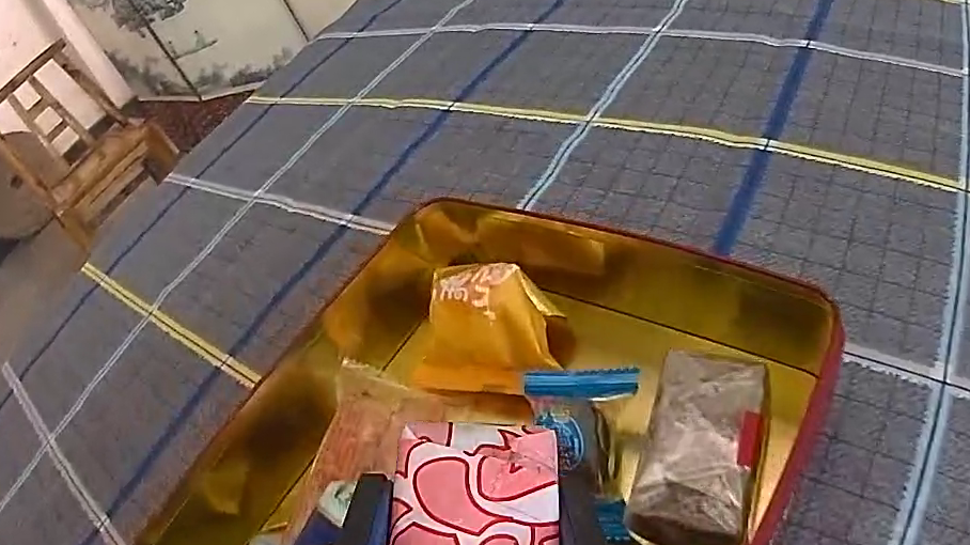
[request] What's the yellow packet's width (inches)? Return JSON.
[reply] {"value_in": 2.2}
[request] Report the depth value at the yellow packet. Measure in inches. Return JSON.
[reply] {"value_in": 9.5}
